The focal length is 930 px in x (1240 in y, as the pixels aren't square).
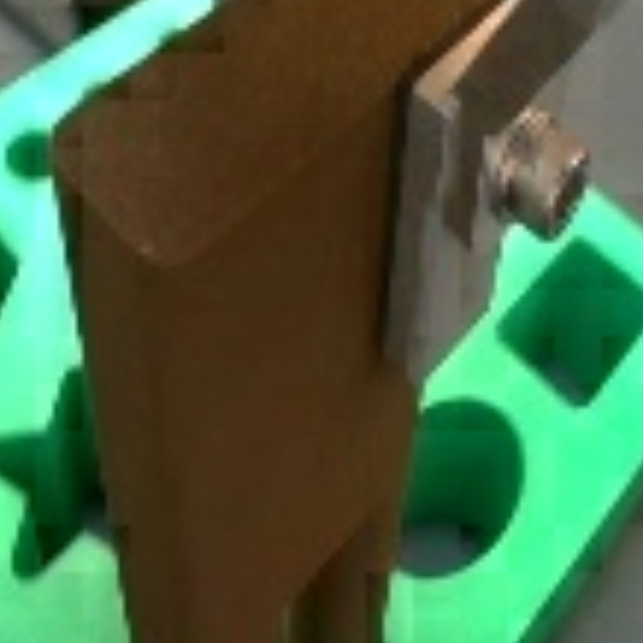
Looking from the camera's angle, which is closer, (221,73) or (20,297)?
(221,73)

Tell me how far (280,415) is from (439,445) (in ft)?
0.540

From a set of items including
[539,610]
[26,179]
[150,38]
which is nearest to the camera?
[539,610]

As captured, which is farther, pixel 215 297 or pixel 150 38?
pixel 150 38

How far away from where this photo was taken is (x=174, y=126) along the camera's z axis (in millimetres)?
118

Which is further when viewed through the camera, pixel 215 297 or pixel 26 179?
pixel 26 179

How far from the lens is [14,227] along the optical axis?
304mm

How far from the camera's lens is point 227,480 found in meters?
0.135

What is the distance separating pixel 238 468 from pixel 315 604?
74 millimetres

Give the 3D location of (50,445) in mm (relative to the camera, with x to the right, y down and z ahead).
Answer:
(-80, 27, 268)

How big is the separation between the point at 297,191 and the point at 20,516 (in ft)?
0.531

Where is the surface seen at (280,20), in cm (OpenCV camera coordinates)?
(-0.6, -3.0, 12.9)

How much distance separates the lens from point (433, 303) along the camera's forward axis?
138 mm

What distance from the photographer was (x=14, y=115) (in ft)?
1.089

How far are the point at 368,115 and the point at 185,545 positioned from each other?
2.12 inches

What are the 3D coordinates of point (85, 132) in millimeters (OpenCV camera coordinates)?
(-30, -18, 117)

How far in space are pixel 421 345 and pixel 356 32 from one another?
0.036m

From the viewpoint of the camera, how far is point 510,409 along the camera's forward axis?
0.284 metres

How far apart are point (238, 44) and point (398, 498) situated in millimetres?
86

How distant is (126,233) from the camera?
0.360ft

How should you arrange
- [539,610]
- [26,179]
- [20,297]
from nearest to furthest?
1. [539,610]
2. [20,297]
3. [26,179]

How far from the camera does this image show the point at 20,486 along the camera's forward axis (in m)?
0.273

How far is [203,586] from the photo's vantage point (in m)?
0.143
